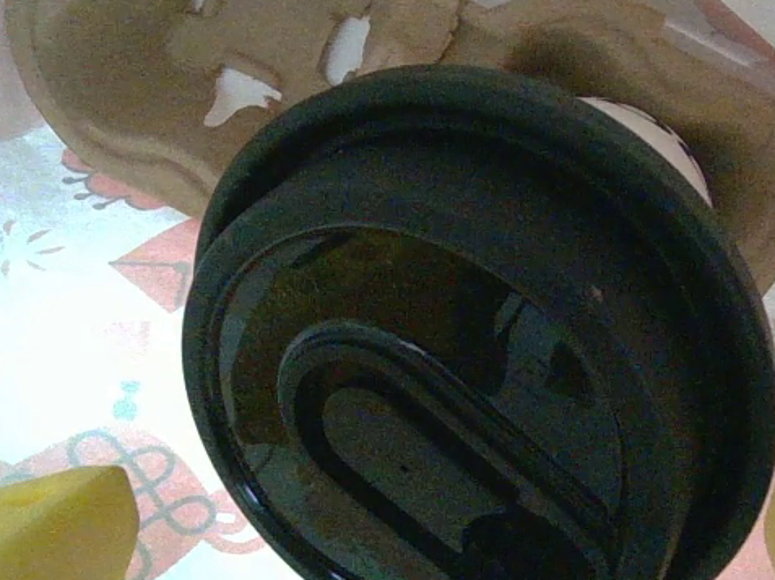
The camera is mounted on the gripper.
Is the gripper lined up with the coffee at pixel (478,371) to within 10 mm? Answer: nope
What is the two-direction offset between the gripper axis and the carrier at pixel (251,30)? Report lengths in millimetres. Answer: Move 64 mm to the left and 50 mm up.
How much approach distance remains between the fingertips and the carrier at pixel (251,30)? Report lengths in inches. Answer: 6 in from the fingertips.
